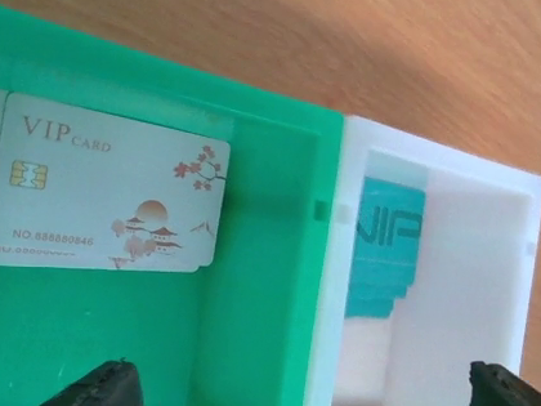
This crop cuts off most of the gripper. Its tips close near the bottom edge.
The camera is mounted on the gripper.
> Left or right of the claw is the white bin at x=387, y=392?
Right.
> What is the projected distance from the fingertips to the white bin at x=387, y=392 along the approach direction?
15 centimetres.
